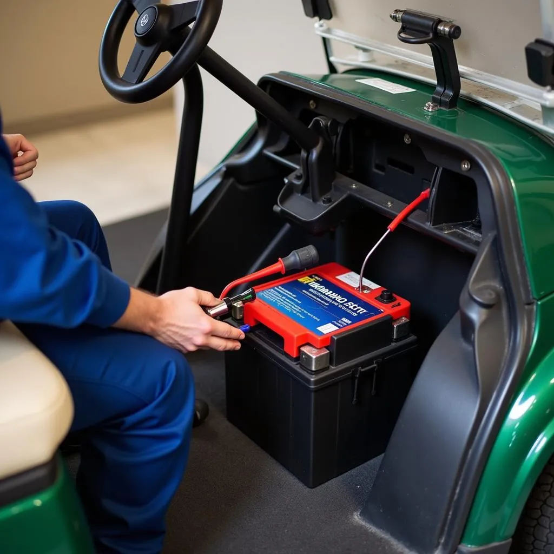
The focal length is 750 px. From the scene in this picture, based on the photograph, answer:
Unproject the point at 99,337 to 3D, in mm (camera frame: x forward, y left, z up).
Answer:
(1104, 261, -89)

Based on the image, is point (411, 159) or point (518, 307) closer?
point (518, 307)

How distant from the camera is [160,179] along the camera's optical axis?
3.06 meters

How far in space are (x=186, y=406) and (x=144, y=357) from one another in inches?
4.2

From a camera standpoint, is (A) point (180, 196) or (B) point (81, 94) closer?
(A) point (180, 196)

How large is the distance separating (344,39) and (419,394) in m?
0.79

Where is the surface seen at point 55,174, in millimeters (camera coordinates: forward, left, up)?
(3115, 915, 424)

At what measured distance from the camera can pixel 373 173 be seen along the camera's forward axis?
5.09 ft

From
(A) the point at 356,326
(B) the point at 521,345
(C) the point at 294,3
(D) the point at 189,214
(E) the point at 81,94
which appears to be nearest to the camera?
(B) the point at 521,345

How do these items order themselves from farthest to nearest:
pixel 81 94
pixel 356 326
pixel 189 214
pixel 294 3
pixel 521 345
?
pixel 81 94 → pixel 294 3 → pixel 189 214 → pixel 356 326 → pixel 521 345

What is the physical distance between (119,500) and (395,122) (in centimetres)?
77

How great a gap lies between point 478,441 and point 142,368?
52cm

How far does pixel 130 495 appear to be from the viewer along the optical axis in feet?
3.85

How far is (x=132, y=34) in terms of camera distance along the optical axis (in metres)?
3.61

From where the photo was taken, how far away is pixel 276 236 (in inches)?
70.1

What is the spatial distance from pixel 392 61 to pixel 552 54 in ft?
1.90

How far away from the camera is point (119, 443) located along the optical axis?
3.77 feet

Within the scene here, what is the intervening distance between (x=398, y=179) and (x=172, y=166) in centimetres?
185

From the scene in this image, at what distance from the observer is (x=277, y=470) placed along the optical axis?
1.50 metres

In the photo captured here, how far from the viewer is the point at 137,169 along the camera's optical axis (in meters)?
3.17

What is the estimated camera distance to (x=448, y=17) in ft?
4.33

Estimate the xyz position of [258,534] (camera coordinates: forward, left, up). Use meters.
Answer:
(1.34, 0.03, -0.46)
